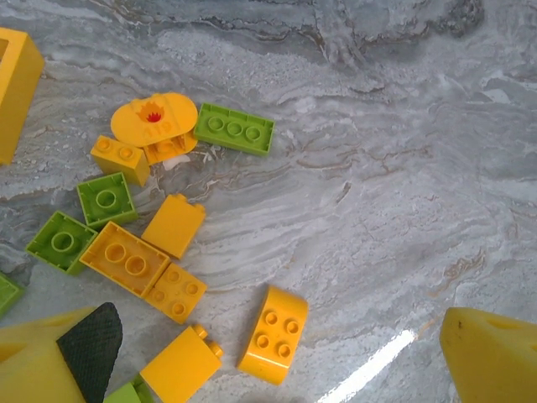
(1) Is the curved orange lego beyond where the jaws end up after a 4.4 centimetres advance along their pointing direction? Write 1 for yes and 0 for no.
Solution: 1
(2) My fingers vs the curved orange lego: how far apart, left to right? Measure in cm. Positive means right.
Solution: -0.4
